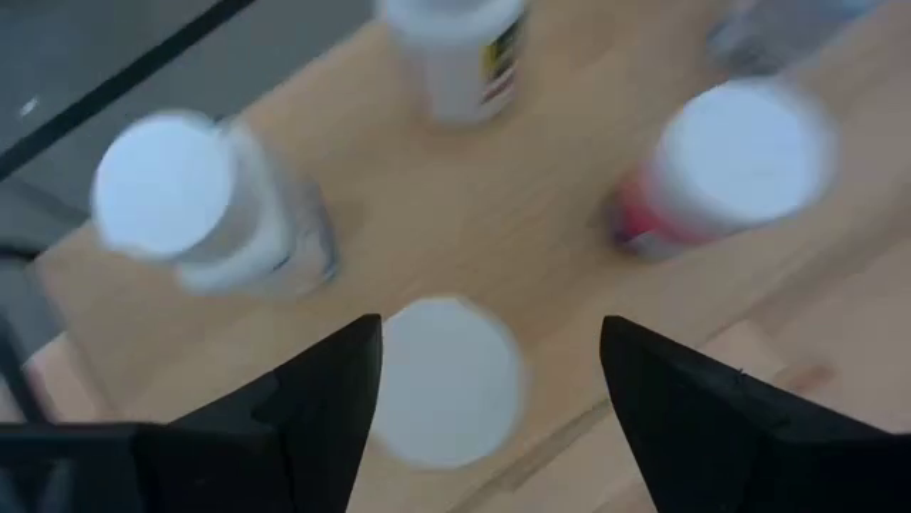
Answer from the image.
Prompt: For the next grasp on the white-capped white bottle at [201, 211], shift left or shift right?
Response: left

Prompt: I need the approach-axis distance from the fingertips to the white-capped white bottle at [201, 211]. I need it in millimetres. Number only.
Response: 19

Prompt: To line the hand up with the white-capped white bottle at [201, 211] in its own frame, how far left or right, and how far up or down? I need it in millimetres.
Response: left by 77, up by 27

